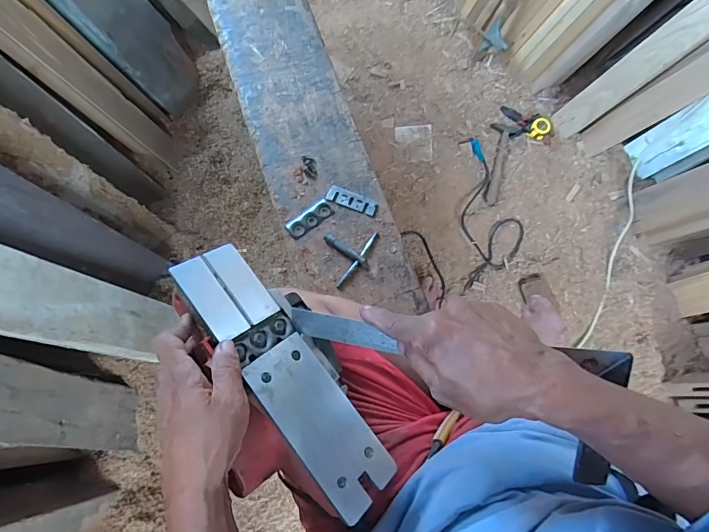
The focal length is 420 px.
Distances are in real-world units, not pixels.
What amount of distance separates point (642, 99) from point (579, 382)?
122.1cm

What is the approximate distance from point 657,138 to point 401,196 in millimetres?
747

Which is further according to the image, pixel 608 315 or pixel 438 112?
pixel 438 112

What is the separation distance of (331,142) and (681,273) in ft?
3.980

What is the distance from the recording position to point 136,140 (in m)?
1.081

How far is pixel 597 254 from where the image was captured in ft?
4.309

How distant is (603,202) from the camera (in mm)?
1361

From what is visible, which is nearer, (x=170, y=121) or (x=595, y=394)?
(x=595, y=394)

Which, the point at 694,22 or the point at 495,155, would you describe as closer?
the point at 694,22

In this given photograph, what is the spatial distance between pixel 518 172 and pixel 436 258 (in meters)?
0.382

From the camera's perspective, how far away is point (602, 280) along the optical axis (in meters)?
1.292

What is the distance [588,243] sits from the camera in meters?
1.323

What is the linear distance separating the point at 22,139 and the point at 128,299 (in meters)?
0.346

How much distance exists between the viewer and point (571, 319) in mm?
1250

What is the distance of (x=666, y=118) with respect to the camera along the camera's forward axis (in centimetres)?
122.6

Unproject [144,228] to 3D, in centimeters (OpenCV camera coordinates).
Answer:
(-51.5, -9.1, 99.3)

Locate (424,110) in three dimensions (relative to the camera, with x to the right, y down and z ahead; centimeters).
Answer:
(22.8, -51.6, 141.8)

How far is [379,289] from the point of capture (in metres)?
0.645

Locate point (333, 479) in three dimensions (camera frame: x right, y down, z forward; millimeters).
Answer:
(-20, 188, 370)

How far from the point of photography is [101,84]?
98.3 cm

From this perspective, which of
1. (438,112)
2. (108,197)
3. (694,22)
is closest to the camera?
(108,197)

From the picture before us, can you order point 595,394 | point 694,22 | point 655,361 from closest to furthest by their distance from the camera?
point 595,394 < point 694,22 < point 655,361

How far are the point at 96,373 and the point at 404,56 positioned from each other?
1342 millimetres
